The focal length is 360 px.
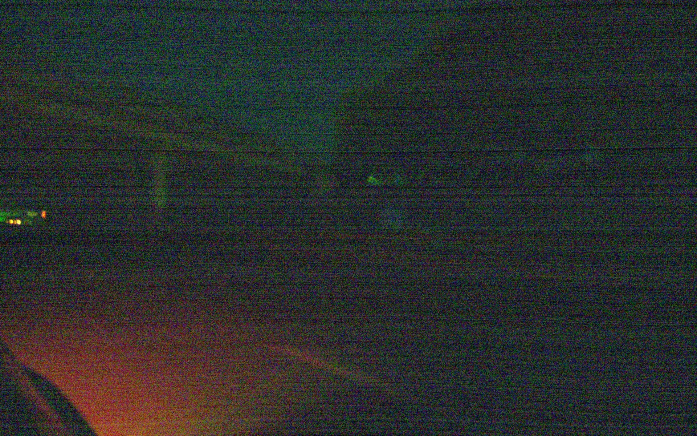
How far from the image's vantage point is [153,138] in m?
20.9

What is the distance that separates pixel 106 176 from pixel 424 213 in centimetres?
2820

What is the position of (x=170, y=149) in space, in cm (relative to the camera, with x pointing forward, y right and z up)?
(2291, -1094, 415)

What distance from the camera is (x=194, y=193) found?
49999mm

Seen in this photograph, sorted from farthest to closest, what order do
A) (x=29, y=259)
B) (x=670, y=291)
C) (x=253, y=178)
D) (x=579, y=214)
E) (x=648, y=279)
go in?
1. (x=253, y=178)
2. (x=579, y=214)
3. (x=29, y=259)
4. (x=670, y=291)
5. (x=648, y=279)

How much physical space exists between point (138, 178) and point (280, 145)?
1141 centimetres

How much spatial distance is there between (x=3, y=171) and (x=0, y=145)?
919cm

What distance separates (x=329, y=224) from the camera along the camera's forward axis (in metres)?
41.2

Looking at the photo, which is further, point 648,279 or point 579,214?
point 579,214

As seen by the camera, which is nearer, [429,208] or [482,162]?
[482,162]

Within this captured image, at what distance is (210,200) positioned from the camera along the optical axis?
5889 centimetres

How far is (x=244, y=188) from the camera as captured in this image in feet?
140

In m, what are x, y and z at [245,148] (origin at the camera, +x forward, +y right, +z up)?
(26.21, -7.08, 4.82)

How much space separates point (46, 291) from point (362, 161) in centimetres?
2929

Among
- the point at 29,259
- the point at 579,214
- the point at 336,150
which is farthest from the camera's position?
the point at 336,150

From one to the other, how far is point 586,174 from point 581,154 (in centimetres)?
1251

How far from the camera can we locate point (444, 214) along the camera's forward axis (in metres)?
30.0

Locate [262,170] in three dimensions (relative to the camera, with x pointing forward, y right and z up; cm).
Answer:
(3179, -709, 392)

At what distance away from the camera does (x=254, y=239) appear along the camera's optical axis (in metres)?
15.3

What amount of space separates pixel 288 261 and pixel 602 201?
22.2m

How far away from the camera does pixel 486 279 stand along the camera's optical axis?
750 cm

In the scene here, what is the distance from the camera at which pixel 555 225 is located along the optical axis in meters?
23.9

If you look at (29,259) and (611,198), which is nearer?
(29,259)
